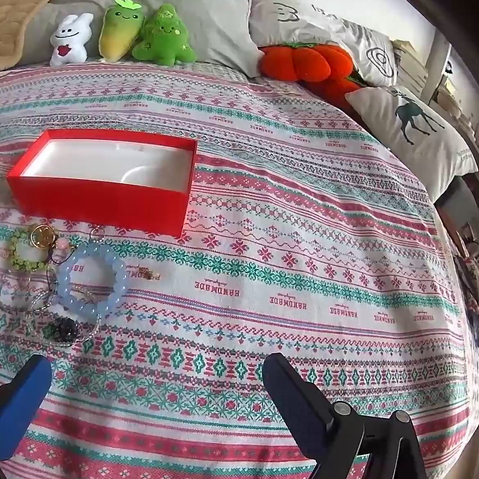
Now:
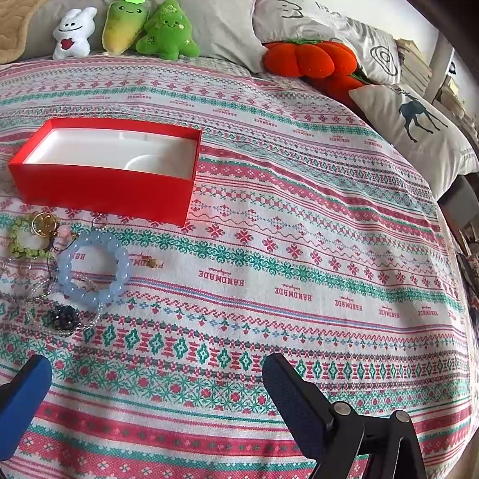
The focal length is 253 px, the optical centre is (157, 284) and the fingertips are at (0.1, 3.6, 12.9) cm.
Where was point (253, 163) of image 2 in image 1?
[249, 171]
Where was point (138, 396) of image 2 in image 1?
[136, 405]
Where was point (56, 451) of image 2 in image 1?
[58, 458]
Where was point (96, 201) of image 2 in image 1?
[94, 213]
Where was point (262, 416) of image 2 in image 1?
[257, 423]
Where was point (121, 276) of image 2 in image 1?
[119, 288]
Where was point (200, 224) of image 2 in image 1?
[196, 235]
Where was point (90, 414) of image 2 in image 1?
[90, 422]
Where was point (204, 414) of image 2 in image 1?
[200, 422]
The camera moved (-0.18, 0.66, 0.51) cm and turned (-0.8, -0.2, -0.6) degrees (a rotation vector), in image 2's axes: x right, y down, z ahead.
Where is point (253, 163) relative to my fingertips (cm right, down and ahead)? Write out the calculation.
In image 1: (249, 171)
Lens distortion: too large to triangulate
Depth: about 27.5 cm
Right of the camera: about 12.1 cm
Down from the camera: about -15.3 cm
From the fingertips = (right, down, depth) - fingertips = (12.1, -15.3, 27.5) - (0.1, 3.6, 12.9) = (12.0, -18.9, 14.6) cm
Between the fingers? no
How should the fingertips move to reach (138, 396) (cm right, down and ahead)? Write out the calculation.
In image 1: (136, 405)
Lens distortion: too large to triangulate
Depth: about 15.7 cm
Right of the camera: about -1.3 cm
Down from the camera: about 7.5 cm
From the fingertips = (right, down, depth) - fingertips = (-1.3, 7.5, 15.7) - (0.1, 3.6, 12.9) = (-1.4, 3.9, 2.8) cm
Between the fingers? no
